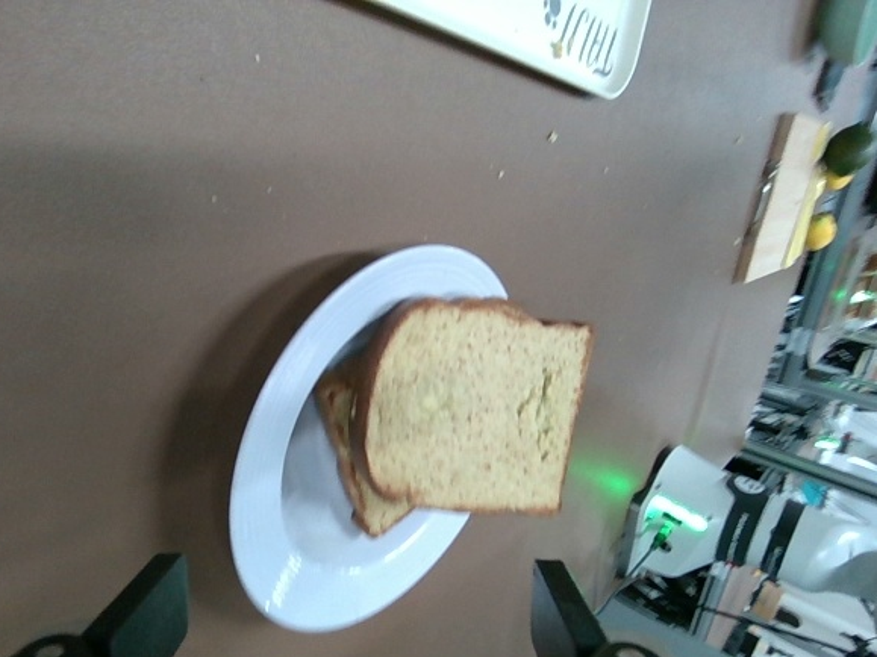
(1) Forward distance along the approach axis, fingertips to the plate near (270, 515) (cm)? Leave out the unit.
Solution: 10.2
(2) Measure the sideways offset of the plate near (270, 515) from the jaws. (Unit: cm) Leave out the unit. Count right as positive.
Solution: -4.8
